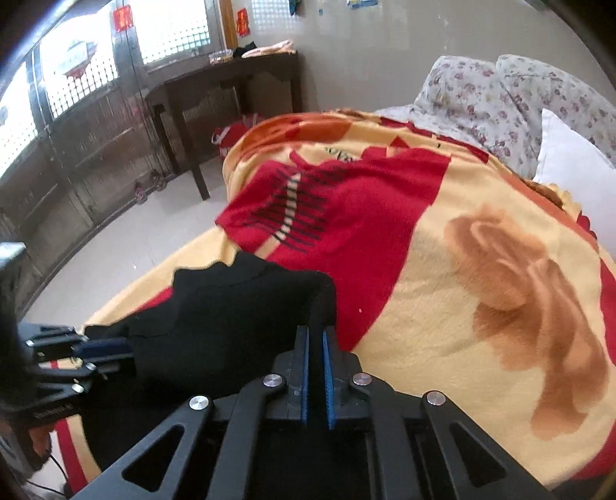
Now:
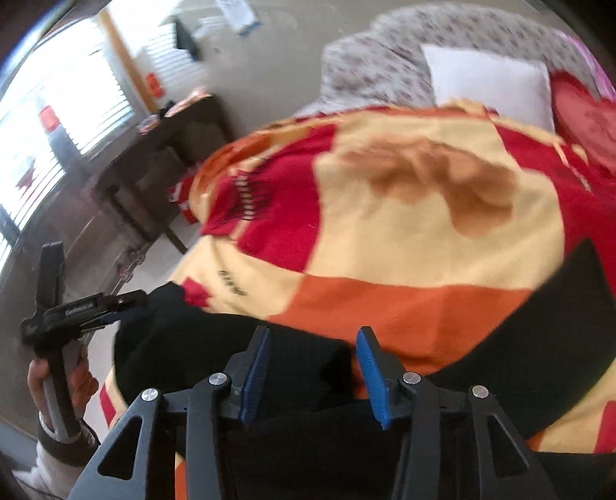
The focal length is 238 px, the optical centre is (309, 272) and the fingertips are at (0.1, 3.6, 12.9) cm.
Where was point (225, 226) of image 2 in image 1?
[246, 231]
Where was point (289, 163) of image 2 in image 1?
[373, 190]
